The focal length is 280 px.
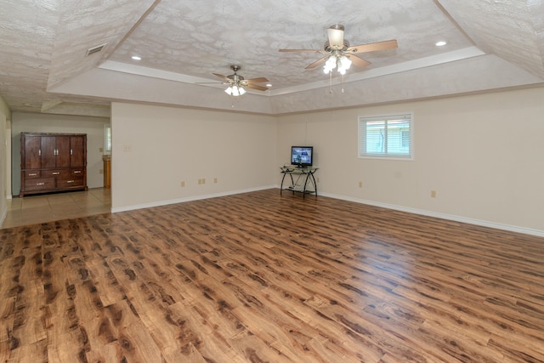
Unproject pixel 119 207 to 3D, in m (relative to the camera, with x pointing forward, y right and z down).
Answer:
(5.80, -3.16, 0.53)

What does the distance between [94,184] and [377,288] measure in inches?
356

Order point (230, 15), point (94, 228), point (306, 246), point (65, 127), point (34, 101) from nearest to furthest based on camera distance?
point (230, 15), point (306, 246), point (94, 228), point (34, 101), point (65, 127)

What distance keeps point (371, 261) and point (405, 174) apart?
320 cm

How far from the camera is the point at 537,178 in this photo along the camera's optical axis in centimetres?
429

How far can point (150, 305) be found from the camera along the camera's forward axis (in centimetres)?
239

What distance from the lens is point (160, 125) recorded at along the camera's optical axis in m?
6.29

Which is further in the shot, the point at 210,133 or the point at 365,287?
the point at 210,133

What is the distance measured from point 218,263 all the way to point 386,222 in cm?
322

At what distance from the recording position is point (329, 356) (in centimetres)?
183

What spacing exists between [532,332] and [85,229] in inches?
217

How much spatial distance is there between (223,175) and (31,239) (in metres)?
4.25

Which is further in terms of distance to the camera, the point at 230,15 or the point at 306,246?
the point at 306,246

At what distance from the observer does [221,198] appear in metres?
7.18

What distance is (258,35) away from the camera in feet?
11.5

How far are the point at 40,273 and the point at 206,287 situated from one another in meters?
1.84

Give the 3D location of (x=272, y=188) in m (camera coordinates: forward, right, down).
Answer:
(8.73, 0.01, 0.21)

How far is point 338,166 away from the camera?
23.3 feet

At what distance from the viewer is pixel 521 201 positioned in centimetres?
443

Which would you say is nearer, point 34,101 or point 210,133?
point 34,101

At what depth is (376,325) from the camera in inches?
84.5

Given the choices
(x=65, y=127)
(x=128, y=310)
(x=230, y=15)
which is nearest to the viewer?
(x=128, y=310)

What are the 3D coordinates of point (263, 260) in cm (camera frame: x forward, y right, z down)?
(335, -11, 94)
